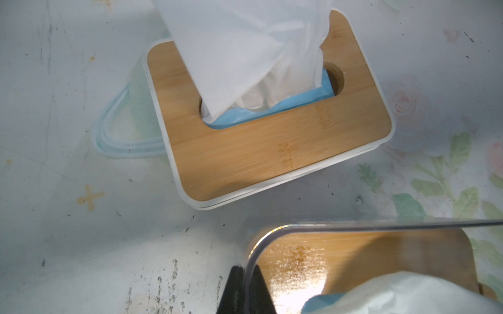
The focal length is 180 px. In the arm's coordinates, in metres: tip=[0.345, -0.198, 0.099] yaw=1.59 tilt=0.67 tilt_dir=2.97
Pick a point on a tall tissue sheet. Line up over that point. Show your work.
Tall tissue sheet: at (249, 45)
Where the gripper would land: (233, 238)
Offset right in the picture ≈ -0.006 m (as if seen from straight overhead; perspective puts the point's pixel right of the landing spot)
Offset up in the picture ≈ 0.081 m
Picture right, in the arm's axes = (cos(yaw), sin(yaw)) = (cos(1.59), sin(1.59)) = (-0.019, 1.000)
Picture up, in the arm's axes = (-sin(yaw), cos(yaw)) = (-1.000, -0.019)
Move = offset right × picture right + offset up × picture up = -0.006 × (-0.019, 1.000) + 0.081 × (-1.000, -0.019) = (-0.081, -0.008) m
New position = tip + move = (0.345, -0.198) + (-0.081, -0.008) = (0.264, -0.206) m
Distance to move = √((-0.081)² + (-0.008)²) = 0.081 m
Lined up before the move (within 0.02 m)? 0.081 ≥ 0.02, so no
